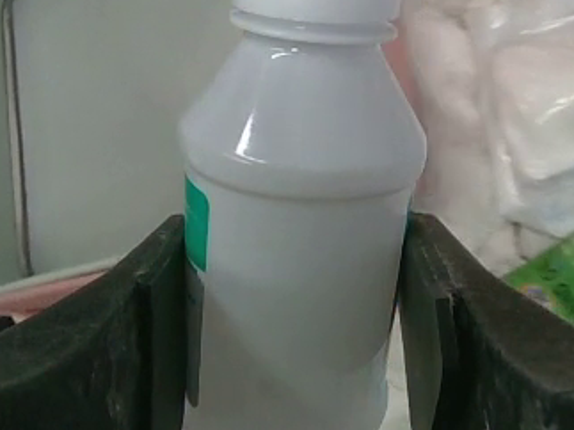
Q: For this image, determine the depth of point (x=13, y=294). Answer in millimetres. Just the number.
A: 323
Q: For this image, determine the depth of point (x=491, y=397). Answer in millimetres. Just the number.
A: 72
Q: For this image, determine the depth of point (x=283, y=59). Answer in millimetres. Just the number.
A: 110
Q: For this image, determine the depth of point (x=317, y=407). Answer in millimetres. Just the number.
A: 130
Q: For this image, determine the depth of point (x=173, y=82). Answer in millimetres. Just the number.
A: 387
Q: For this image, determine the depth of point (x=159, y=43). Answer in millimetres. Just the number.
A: 393
